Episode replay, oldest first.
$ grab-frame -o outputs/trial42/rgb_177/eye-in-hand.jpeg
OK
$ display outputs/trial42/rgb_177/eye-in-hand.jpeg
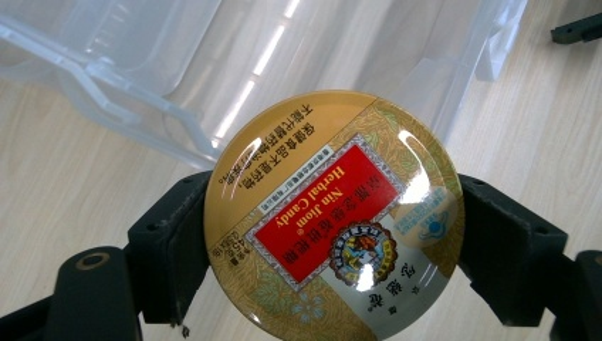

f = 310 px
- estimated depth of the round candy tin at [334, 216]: 77 mm
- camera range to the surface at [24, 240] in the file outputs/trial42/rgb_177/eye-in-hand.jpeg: 238 mm
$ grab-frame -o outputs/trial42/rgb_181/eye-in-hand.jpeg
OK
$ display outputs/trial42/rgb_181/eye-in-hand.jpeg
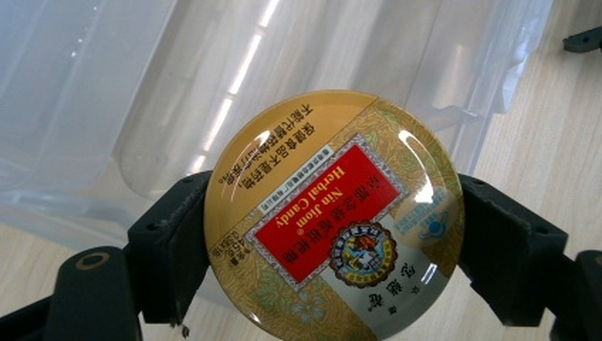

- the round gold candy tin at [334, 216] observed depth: 77 mm
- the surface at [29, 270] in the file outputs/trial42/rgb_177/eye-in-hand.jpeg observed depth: 235 mm
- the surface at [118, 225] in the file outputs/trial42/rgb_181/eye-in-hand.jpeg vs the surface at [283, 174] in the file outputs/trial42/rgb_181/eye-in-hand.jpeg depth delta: 134 mm
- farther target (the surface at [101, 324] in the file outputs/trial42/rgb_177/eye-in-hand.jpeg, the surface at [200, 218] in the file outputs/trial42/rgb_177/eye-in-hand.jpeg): the surface at [200, 218] in the file outputs/trial42/rgb_177/eye-in-hand.jpeg
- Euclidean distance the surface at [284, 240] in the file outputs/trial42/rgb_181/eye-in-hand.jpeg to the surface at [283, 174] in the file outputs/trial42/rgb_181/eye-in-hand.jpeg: 17 mm
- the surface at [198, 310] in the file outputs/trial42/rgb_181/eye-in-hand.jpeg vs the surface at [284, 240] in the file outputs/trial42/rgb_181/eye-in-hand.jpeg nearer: the surface at [284, 240] in the file outputs/trial42/rgb_181/eye-in-hand.jpeg
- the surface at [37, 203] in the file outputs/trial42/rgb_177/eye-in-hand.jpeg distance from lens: 241 mm
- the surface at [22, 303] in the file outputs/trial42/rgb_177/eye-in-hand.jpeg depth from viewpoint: 233 mm
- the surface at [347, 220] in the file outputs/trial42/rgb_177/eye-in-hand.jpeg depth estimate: 77 mm
